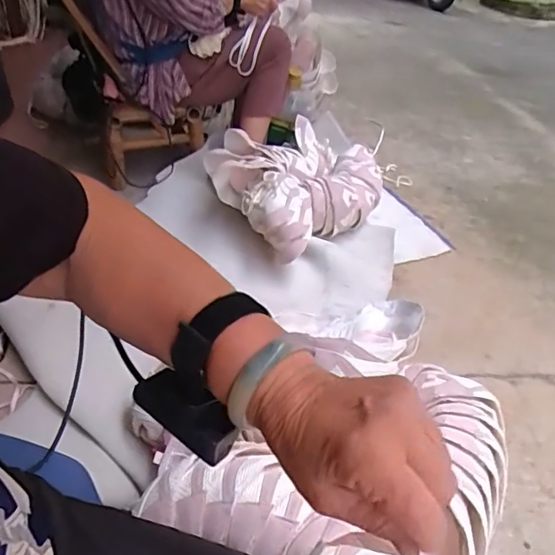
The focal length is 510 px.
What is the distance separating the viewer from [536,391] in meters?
1.040

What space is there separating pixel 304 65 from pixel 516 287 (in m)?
0.923

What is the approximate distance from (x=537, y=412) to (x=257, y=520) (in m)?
0.723

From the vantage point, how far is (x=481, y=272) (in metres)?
1.371

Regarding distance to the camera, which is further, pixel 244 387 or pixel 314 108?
pixel 314 108

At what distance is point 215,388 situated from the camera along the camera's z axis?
0.293 m

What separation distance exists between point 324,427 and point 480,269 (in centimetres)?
126.1

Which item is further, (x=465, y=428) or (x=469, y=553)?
(x=465, y=428)

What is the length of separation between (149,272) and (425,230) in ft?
4.248

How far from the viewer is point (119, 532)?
37.0cm

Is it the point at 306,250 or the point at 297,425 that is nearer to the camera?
the point at 297,425

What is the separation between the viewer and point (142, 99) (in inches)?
54.79

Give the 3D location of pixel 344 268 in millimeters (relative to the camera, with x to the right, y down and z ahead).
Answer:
(169, -21, 1291)

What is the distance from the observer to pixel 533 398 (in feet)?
3.364

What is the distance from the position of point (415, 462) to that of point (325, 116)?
1.664 m

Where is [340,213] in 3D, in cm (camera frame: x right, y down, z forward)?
(16.4, -16.7, 134.2)

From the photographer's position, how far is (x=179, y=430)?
31.9 centimetres

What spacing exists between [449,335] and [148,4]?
3.512 feet

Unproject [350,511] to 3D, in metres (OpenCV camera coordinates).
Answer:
(0.037, 0.117, 0.249)

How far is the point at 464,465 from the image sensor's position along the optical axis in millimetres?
721

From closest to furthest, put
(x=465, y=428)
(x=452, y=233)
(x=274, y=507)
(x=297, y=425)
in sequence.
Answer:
(x=297, y=425) < (x=274, y=507) < (x=465, y=428) < (x=452, y=233)

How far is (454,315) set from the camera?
120.8 centimetres

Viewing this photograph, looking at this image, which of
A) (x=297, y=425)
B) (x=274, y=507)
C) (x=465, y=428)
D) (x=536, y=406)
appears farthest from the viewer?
(x=536, y=406)
